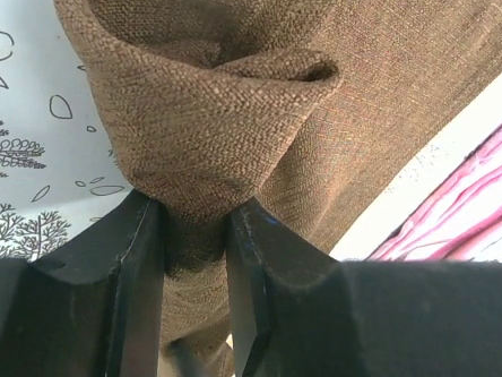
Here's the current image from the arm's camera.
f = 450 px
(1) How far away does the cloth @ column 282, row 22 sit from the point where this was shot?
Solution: 0.117 m
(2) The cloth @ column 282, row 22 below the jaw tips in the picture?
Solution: no
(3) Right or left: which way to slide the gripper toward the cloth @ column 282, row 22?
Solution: right
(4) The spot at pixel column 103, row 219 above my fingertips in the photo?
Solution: no
